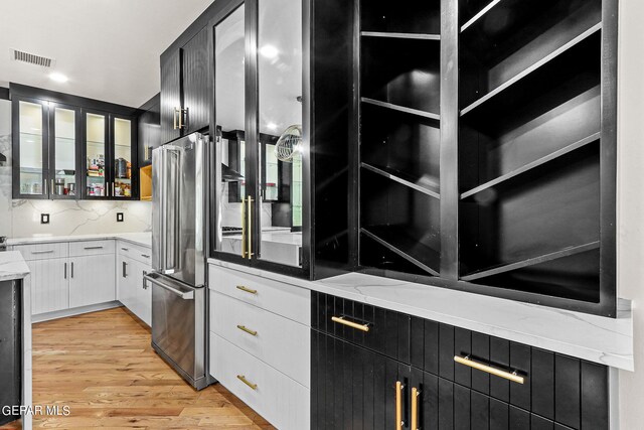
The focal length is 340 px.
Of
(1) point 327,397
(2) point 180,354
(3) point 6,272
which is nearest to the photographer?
(1) point 327,397

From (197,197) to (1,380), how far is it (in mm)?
1374

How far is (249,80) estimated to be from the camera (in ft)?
6.12

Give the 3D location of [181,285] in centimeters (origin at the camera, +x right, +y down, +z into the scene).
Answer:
(-97, 49, 234)

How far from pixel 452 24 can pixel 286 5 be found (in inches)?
32.3

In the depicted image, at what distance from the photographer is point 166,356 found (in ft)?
8.59

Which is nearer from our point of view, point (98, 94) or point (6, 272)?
point (6, 272)

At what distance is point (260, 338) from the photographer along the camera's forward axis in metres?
1.77

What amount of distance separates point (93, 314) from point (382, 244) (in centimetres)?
382

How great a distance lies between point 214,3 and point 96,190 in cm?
300

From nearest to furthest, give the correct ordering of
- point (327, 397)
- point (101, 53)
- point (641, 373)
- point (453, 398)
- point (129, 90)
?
point (641, 373) < point (453, 398) < point (327, 397) < point (101, 53) < point (129, 90)

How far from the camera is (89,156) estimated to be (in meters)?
4.04

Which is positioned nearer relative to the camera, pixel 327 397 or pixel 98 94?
pixel 327 397

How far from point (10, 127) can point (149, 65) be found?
6.02ft

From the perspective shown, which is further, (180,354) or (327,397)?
(180,354)

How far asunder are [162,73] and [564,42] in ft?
9.12

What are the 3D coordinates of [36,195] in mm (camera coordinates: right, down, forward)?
(-3126, -210, 3699)

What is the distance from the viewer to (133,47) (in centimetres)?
279

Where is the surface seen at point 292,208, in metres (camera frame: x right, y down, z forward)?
(-0.15, -0.03, 1.65)

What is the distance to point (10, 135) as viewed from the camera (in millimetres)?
3623

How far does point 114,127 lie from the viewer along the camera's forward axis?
13.9ft

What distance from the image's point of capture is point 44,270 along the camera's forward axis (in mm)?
3537

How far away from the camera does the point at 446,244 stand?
1.37 metres
